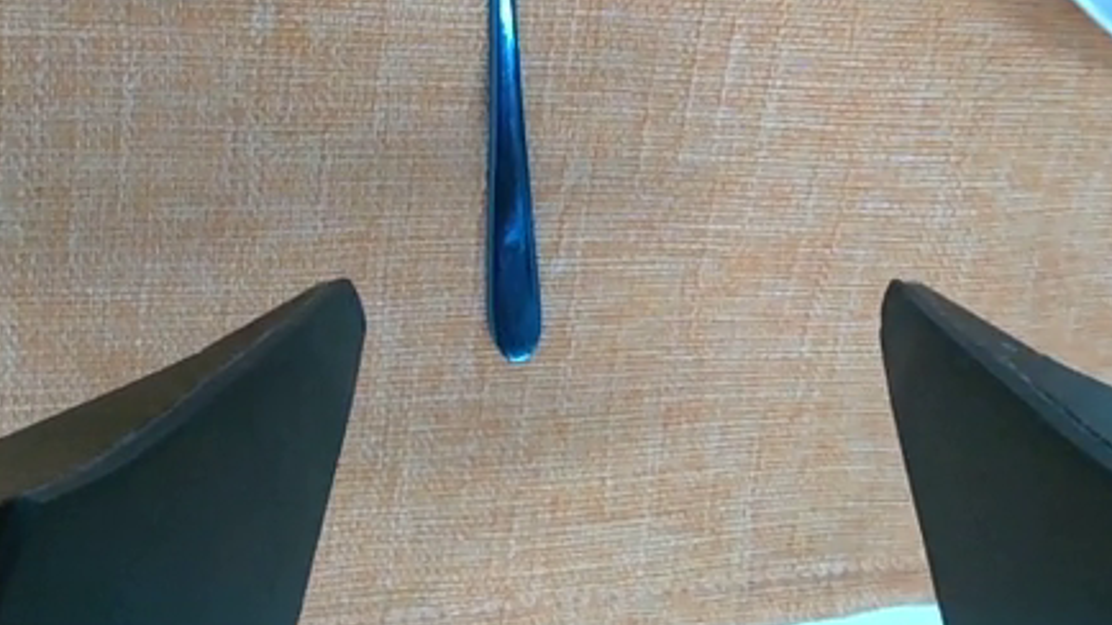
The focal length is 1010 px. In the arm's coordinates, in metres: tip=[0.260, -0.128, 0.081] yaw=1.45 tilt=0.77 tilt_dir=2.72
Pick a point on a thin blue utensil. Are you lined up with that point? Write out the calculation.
Thin blue utensil: pixel (511, 236)
Spot straight below the gripper: (533, 218)
Error right in the image ≈ -0.005 m
Error up in the image ≈ -0.004 m
Image right, in the arm's axes = (cos(yaw), sin(yaw)) = (cos(1.45), sin(1.45)) = (0.121, 0.993)
Image up, in the arm's axes = (-sin(yaw), cos(yaw)) = (-0.993, 0.121)
Move = error right * image right + error up * image up = -0.005 * (0.121, 0.993) + (-0.004) * (-0.993, 0.121) = (0.003, -0.005) m
New position = tip + move = (0.260, -0.128) + (0.003, -0.005) = (0.263, -0.133) m
Distance to move = sqrt(0.003^2 + (-0.005)^2) = 0.006 m
Lined up (within 0.02 m)? 0.006 < 0.02, so yes
